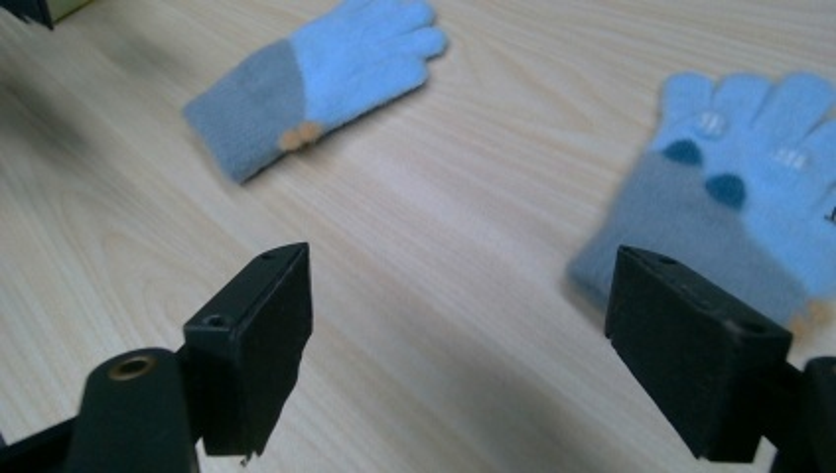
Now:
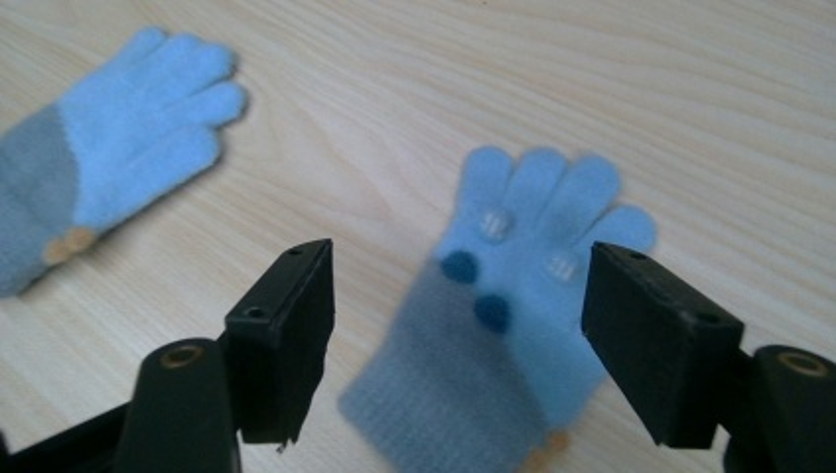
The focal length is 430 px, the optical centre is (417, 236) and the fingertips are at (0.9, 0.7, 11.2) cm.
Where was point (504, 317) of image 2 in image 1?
[739, 196]
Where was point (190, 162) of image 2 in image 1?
[403, 81]
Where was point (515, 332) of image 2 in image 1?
[752, 211]
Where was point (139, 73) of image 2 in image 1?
[355, 19]
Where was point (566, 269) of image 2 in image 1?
[796, 158]
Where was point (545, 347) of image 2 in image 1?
[788, 225]
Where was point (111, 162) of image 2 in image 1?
[334, 78]
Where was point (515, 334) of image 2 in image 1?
[752, 213]
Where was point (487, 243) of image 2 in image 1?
[705, 139]
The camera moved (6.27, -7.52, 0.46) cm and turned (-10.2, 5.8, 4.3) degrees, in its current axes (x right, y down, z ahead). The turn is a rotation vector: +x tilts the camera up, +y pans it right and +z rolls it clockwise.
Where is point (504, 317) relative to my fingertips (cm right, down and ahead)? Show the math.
Same point in image 1: (739, 196)
Lens distortion: small
Corrected for the turn = (739, 196) rotated by (10.2, -5.8, -4.3) degrees = (679, 100)
Disparity in y = 100 - 317 = -217 px
Pixels from centre = 100 - 236 = -136 px
Depth = (focal length * move down - pixels from centre * move ahead) / disparity = (430 * (-7.52) - (-136) * 0.46) / (-217) = (-3233.6 - (-62.56)) / (-217) = -3171.04 / (-217) = 14.6 cm
Right of the camera = (x - centre x) * depth / focal length = (504 - 417) * 14.6 / 430 = 3.0 cm
Down from the camera = (y - centre y) * depth / focal length = (317 - 236) * 14.6 / 430 = 2.8 cm
Offset = (right, down, depth) - fingertips = (3.0, 2.8, 14.6) - (0.9, 0.7, 11.2) = (2.1, 2.1, 3.4) cm
Between the fingers? no
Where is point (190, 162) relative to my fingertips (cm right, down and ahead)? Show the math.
Same point in image 1: (403, 81)
Lens distortion: small
Corrected for the turn = (403, 81) rotated by (10.2, -5.8, -4.3) degrees = (340, -11)
Disparity in y = -11 - 162 = -173 px
Pixels from centre = -11 - 236 = -247 px
Depth = (focal length * move down - pixels from centre * move ahead) / disparity = (430 * (-7.52) - (-247) * 0.46) / (-173) = (-3233.6 - (-113.62)) / (-173) = -3119.98 / (-173) = 18.0 cm
Right of the camera = (x - centre x) * depth / focal length = (190 - 417) * 18.0 / 430 = -9.5 cm
Down from the camera = (y - centre y) * depth / focal length = (162 - 236) * 18.0 / 430 = -3.1 cm
Offset = (right, down, depth) - fingertips = (-9.5, -3.1, 18.0) - (0.9, 0.7, 11.2) = (-10.4, -3.8, 6.8) cm
Between the fingers? no
